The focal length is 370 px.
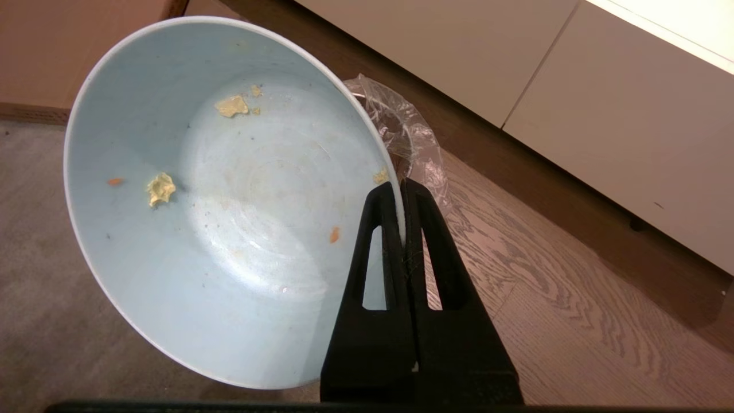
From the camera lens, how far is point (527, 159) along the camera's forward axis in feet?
2.80

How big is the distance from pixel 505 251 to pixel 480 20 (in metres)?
0.44

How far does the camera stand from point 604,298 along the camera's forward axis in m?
0.74

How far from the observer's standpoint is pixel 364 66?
967mm

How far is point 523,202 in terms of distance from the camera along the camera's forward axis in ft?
2.66

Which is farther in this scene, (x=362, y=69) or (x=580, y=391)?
(x=362, y=69)

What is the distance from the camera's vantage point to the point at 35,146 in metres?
0.84

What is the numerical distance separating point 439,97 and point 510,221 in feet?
1.16

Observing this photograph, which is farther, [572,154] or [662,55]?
[572,154]

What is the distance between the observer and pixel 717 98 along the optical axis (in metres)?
0.46

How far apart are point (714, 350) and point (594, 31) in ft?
2.16

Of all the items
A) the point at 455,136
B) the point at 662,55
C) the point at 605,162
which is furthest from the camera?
the point at 455,136

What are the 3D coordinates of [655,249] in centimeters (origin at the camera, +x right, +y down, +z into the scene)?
(61.1, 8.4, 78.4)

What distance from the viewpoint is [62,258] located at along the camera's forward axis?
2.425 ft

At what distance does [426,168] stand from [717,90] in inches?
14.24

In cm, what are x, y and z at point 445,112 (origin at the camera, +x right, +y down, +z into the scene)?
(18.8, -23.7, 90.3)

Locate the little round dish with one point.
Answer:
(218, 229)

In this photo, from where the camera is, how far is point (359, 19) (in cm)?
79.6
